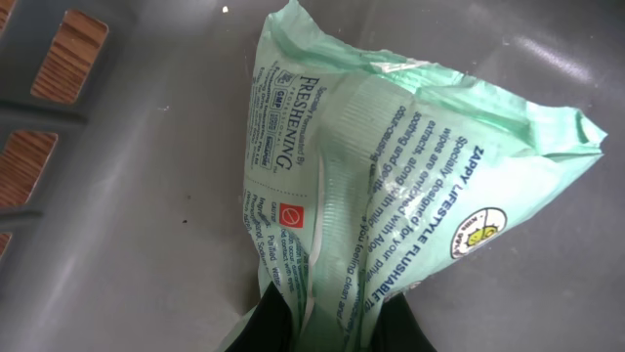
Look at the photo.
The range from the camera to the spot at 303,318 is 6.9 cm.
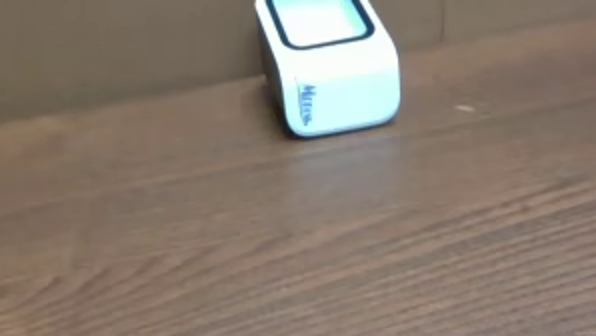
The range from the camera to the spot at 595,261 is 37.7 cm.
